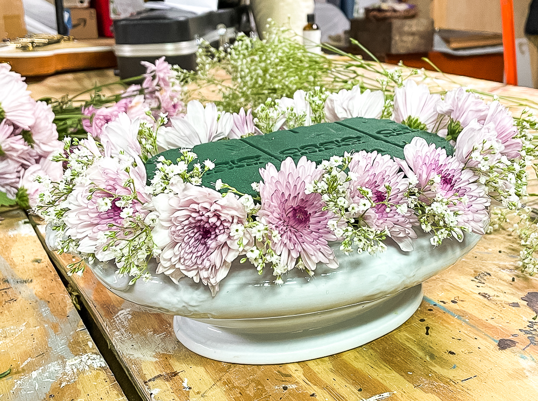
The spot at 348,215 or the spot at 4,197, which one's closer?
=> The spot at 348,215.
Work out how far the green floral foam block is from the camera's viewpoint. Answer in cm.
=> 59.9cm.
I want to know how far the white ceramic bowl is from the camera. Answer in cm.
=> 56.7cm.
how far apart the white ceramic bowl at 294,303 and the green floral foam block at 298,145
Answer in cm.
=> 11.7cm.
Say the depth of the spot at 22,336. Answer in cm.
=> 62.0cm.
The spot at 373,326 is how far from the camera? Answer in cm.
=> 60.3cm.
Calculate the distance from the spot at 4,197 to the spot at 22,336. Answer in cm.
=> 19.8cm.
